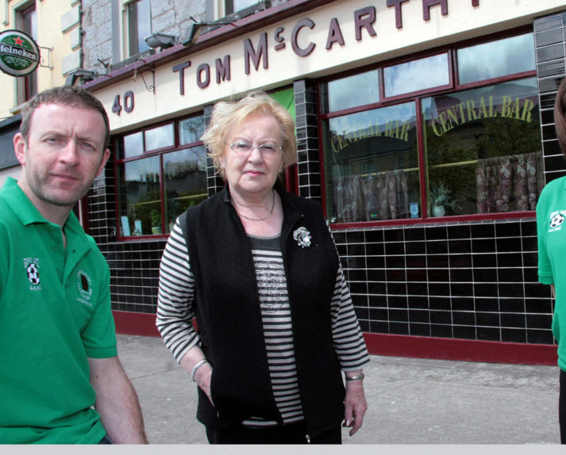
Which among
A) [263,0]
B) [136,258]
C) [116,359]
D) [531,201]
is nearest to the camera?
[116,359]

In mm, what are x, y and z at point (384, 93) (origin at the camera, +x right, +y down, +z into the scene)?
(1092, -1447, 6574)

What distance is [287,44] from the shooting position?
713 cm

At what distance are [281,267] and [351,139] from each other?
4976mm

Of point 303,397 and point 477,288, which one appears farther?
point 477,288

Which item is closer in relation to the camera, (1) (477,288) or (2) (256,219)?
(2) (256,219)

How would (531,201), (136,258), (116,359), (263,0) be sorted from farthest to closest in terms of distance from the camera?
1. (136,258)
2. (263,0)
3. (531,201)
4. (116,359)

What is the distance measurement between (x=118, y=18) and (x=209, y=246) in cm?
881

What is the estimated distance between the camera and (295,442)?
7.19 ft

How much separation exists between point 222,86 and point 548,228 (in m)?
6.26

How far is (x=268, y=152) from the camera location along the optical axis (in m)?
2.26

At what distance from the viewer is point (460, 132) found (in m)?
5.98

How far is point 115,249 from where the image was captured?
1026cm

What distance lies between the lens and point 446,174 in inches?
241

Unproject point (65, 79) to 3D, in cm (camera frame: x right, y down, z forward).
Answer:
(-374, -256, 1095)

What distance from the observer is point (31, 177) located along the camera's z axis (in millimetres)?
1828

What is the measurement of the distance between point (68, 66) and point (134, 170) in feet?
7.76

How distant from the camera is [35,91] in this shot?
39.4 ft

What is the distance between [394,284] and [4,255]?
5.13 meters

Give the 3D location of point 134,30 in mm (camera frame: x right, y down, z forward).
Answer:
(-2305, -3079, 9794)

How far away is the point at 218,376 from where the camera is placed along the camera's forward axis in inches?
83.5

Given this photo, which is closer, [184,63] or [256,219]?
[256,219]

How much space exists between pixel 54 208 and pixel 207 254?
0.52 metres
